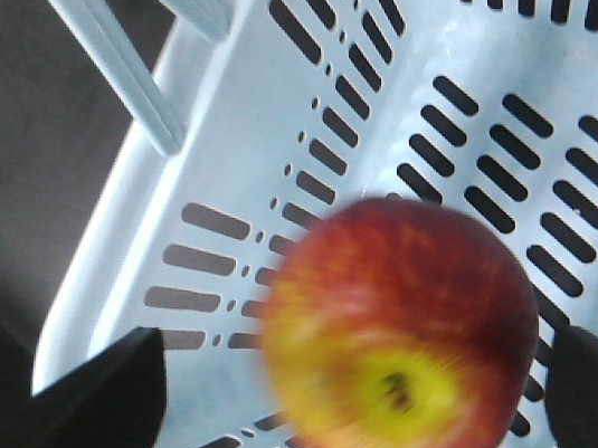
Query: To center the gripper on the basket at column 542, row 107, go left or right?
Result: Right
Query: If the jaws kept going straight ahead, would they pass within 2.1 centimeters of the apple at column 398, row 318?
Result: Yes
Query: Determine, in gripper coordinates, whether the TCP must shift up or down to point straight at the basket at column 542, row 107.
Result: Up
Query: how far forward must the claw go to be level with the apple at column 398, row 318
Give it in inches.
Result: 0.3 inches
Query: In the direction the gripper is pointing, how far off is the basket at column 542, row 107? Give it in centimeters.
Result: 20.0 centimeters
